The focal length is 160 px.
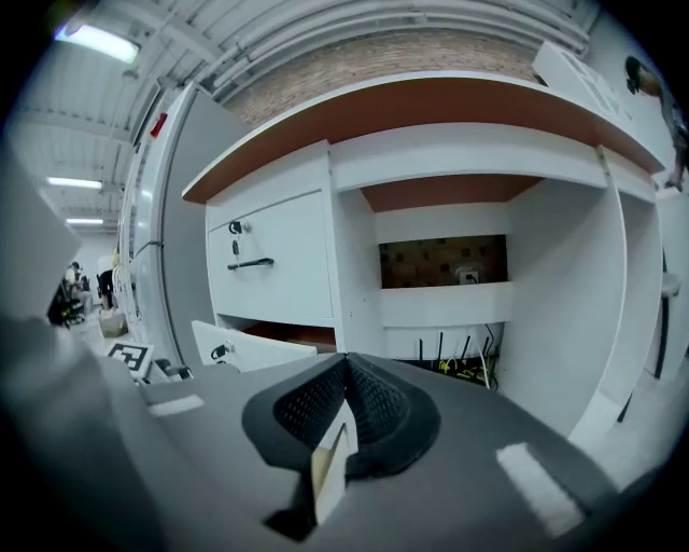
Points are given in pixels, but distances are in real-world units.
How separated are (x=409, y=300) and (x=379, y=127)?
0.521 metres

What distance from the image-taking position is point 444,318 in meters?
0.527

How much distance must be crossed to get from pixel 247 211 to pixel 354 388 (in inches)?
11.79

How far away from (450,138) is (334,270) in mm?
232

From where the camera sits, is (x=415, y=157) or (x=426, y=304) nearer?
(x=415, y=157)

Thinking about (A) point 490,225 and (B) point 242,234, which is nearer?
(B) point 242,234

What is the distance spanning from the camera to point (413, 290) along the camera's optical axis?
556mm

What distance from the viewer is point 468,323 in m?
0.498

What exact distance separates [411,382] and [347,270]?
0.184m

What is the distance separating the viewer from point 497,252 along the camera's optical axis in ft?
1.823

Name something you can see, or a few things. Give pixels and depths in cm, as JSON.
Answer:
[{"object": "white desk", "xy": [453, 146], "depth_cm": 15.3}]

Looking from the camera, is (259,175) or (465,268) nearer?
(259,175)

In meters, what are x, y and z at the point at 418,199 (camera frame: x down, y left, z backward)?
(-0.233, -0.228, -0.472)

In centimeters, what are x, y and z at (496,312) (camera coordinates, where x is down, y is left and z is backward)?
(14.4, -54.4, -45.9)

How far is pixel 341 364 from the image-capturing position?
9.6 centimetres

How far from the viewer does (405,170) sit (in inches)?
6.99

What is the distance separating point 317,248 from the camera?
0.211 metres

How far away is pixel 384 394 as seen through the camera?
6.7 centimetres
